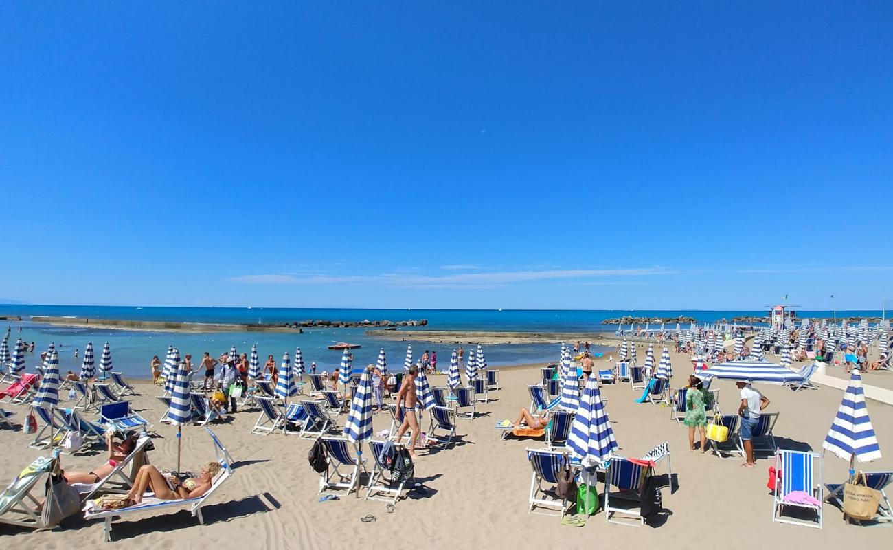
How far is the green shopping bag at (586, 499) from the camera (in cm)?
564.8
